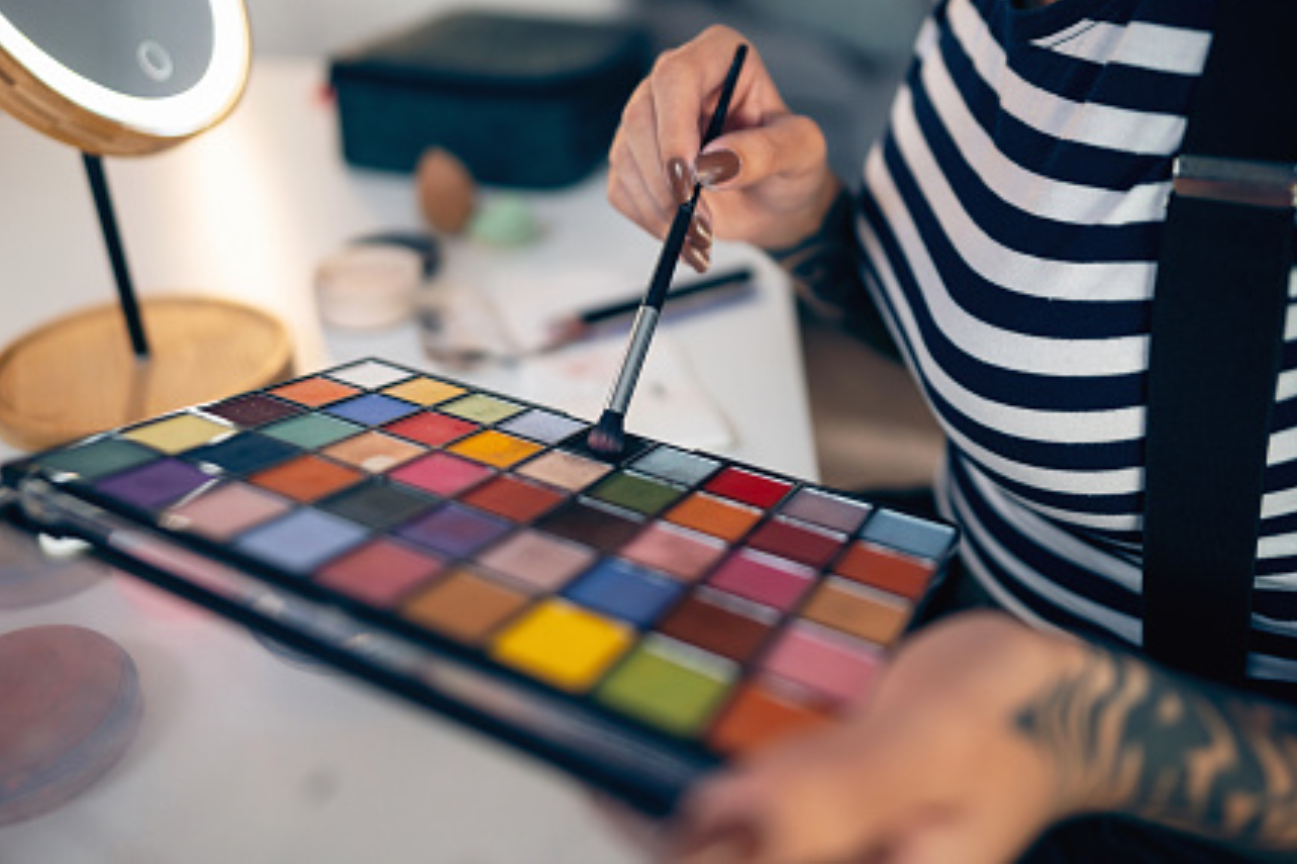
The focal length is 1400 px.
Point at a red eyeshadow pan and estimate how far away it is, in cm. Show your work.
Location: (380, 571)
Endpoints: (316, 577), (440, 565)
Span in pixels = √((440 − 316)² + (577 − 565)²) = 125 px
Real span ≈ 2.9 cm
Distance = focal length × real span / span in pixels = 1400 × 2.9 / 125 = 32.5 cm
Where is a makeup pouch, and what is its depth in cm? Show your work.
Location: (492, 95)
Endpoints: (337, 104), (640, 80)
Span in pixels = √((640 − 337)² + (104 − 80)²) = 304 px
Real span ≈ 15.7 cm
Distance = focal length × real span / span in pixels = 1400 × 15.7 / 304 = 72.3 cm
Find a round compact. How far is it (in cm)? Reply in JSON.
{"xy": [16, 726], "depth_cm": 35.9}
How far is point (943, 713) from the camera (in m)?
0.28
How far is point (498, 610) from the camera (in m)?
0.31
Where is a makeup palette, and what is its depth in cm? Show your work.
Location: (504, 562)
Endpoints: (13, 462), (886, 644)
Span in pixels = √((886 − 13)² + (644 − 462)²) = 892 px
Real span ≈ 21.4 cm
Distance = focal length × real span / span in pixels = 1400 × 21.4 / 892 = 33.6 cm
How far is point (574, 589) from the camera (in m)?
0.33
